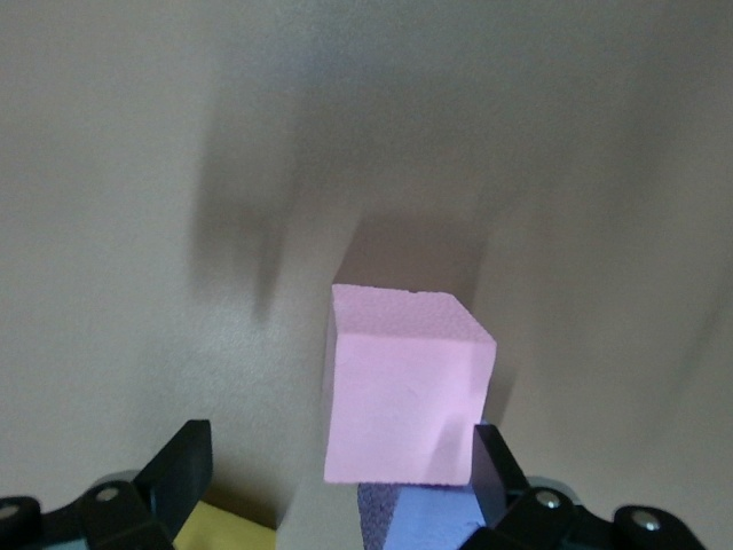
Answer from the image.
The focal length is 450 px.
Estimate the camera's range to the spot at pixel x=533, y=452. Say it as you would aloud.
Twenty-five centimetres.
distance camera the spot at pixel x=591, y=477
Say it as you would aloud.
Twenty-six centimetres.
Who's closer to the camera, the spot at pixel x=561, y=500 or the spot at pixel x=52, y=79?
The spot at pixel x=561, y=500.
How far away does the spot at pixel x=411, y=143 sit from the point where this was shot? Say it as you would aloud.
Twenty centimetres.
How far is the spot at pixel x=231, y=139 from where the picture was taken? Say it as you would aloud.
Nineteen centimetres.
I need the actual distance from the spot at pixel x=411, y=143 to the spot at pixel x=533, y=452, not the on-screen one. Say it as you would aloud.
Eighteen centimetres.
